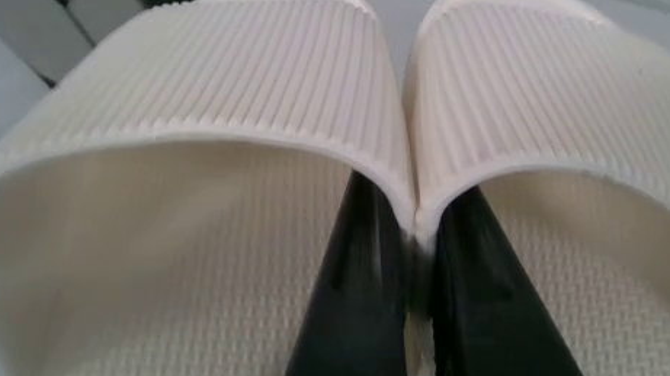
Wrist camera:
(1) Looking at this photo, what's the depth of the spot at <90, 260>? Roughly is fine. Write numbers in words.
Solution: Six inches
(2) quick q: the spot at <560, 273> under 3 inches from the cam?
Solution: No
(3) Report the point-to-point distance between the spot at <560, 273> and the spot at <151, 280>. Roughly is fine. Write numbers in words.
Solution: Five inches
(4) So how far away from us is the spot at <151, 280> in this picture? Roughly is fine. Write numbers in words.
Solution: Six inches
